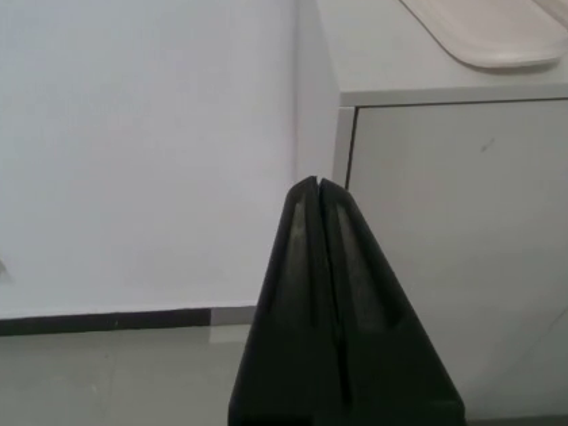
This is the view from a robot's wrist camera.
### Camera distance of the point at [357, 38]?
25.9 centimetres

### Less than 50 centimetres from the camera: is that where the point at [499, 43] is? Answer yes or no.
Yes

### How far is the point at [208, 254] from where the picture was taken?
73.5 centimetres

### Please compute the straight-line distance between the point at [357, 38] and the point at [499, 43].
7.6 centimetres

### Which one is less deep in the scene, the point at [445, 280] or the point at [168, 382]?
The point at [445, 280]

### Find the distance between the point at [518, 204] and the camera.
29.9 centimetres

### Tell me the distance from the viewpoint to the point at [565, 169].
27.8 centimetres

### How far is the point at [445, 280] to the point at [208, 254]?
45.4 centimetres

